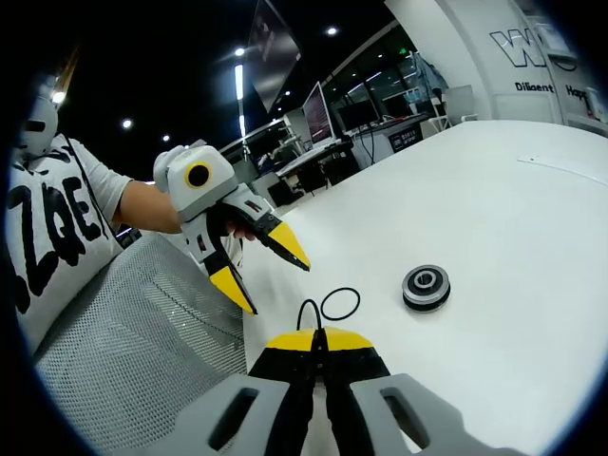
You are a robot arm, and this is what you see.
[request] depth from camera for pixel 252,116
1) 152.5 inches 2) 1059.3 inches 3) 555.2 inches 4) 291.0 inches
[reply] 1
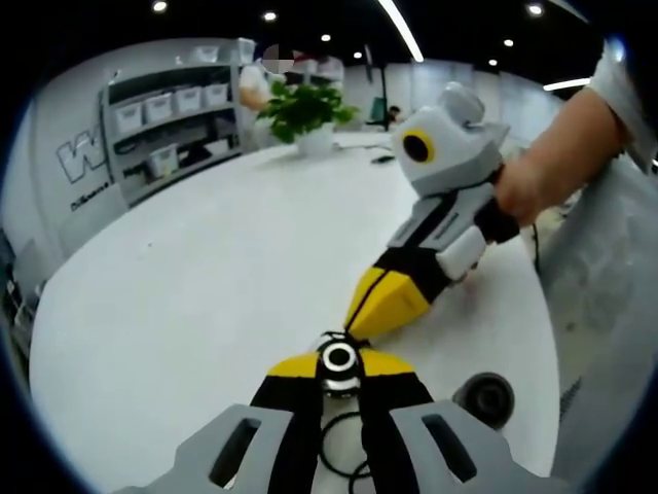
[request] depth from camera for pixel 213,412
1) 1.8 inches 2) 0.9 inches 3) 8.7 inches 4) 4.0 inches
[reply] 4
